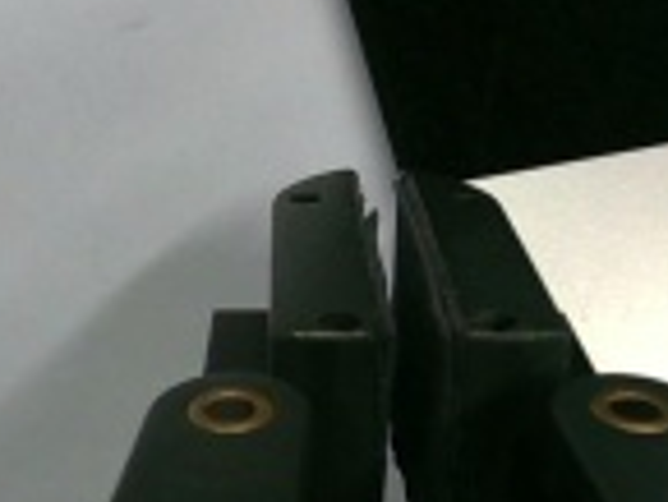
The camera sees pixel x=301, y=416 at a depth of 69 millimetres.
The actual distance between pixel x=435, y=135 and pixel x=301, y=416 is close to 62 millimetres.
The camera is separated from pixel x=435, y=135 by 123 millimetres.
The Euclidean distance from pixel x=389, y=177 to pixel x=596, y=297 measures 29 millimetres.
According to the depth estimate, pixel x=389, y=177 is 122 millimetres from the camera.
